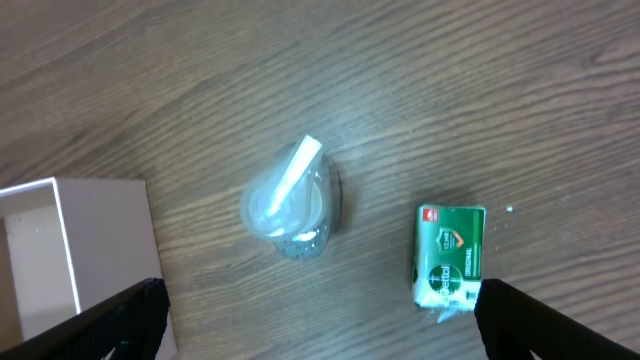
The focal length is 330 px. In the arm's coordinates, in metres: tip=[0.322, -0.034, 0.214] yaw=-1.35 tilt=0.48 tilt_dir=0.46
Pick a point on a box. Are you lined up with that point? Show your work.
Box: at (78, 250)
Spot straight below the gripper: (346, 221)
Error right in the image ~ -0.206 m
Error up in the image ~ -0.017 m
Image right, in the arm's axes = (cos(yaw), sin(yaw)) = (cos(-1.35), sin(-1.35)) = (0.219, -0.976)
Image up, in the arm's axes = (-sin(yaw), cos(yaw)) = (0.976, 0.219)
Move = error right * image right + error up * image up = -0.206 * (0.219, -0.976) + (-0.017) * (0.976, 0.219) = (-0.062, 0.197) m
Target = tip + move = (0.322, -0.034) + (-0.062, 0.197) = (0.260, 0.163) m
Length of the move = sqrt((-0.062)**2 + 0.197**2) = 0.207 m
Lined up (within 0.02 m)? 0.207 >= 0.02, so no
